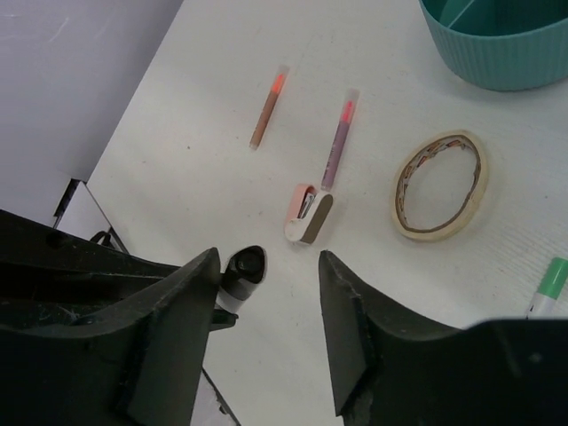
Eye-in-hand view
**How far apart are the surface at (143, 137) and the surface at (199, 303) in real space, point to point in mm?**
617

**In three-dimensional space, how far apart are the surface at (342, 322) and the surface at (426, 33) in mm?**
380

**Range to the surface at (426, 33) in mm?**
367

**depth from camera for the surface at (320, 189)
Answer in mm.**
400

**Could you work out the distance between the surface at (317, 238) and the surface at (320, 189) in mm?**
57

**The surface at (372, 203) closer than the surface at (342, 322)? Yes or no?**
no

